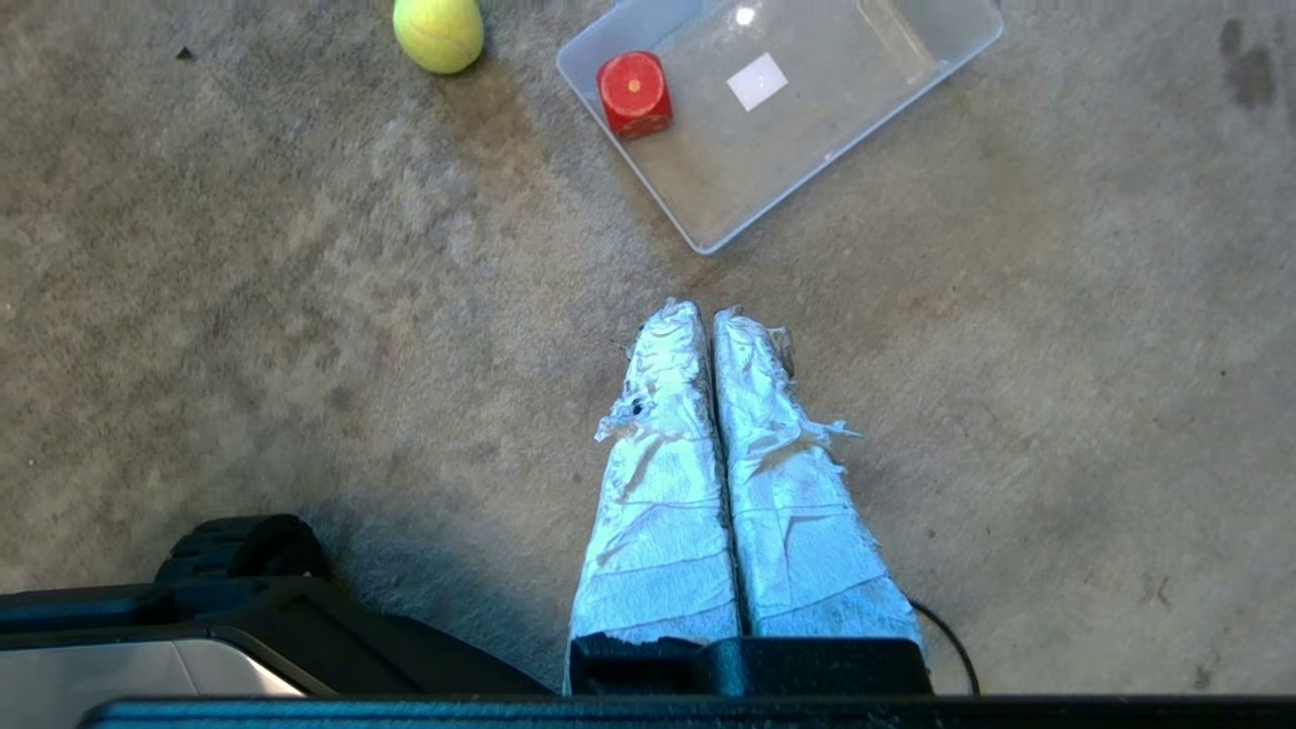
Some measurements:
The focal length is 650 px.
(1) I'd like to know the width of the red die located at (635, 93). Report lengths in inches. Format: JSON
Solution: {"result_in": 1.9}
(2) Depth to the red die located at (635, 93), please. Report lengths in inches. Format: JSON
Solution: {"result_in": 18.9}
